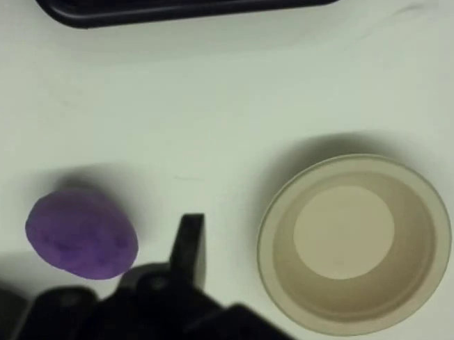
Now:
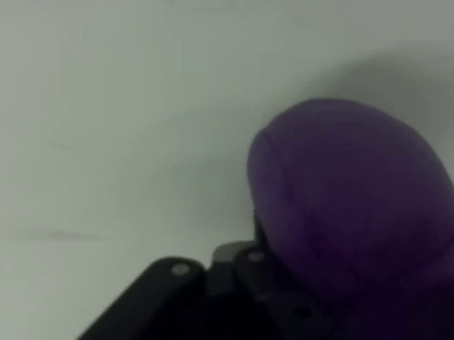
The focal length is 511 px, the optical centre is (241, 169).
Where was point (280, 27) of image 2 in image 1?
[35, 124]
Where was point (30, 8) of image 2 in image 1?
out of view
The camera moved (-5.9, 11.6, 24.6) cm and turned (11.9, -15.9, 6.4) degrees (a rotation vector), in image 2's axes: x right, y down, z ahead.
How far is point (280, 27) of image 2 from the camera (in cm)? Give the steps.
In image 1: (35, 124)
Lens distortion: small
Without the rotation = (35, 124) rotated by (-11.9, 15.9, -6.4) degrees = (188, 245)
Parallax in y = 245 − 27 = 218 px
Pixels from centre = 245 − 169 = 76 px
Depth = (focal length × move down − pixels from centre × move ahead) / parallax = (511 × 11.6 − 76 × 24.6) / 218 = (5927.6 − 1869.6) / 218 = 4058 / 218 = 18.6 cm
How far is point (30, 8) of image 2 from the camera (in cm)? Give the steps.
In image 1: out of view, so can't triangulate
Estimated depth ≈ 20.9 cm
